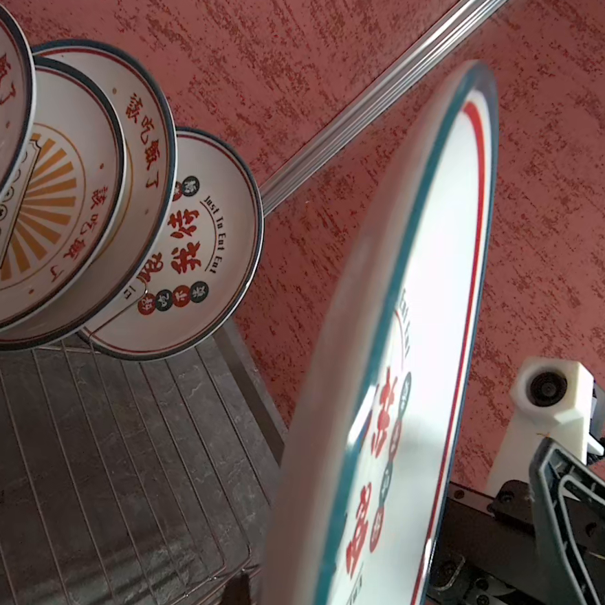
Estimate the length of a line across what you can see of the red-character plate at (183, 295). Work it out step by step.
True span: about 17.9 cm
Edge pixels: (139, 360), (238, 156)
Span in pixels = sqrt((238 - 139)^2 + (360 - 156)^2) = 227 px
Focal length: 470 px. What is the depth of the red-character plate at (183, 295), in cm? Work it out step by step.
Distance from the camera = focal length * true span / span in pixels = 470 * 17.9 / 227 = 37.1 cm
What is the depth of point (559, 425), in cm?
25.2
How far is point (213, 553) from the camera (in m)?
0.413
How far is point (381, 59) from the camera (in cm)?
72.2
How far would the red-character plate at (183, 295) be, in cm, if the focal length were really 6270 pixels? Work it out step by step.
Distance from the camera = focal length * true span / span in pixels = 6270 * 17.9 / 227 = 494.4 cm
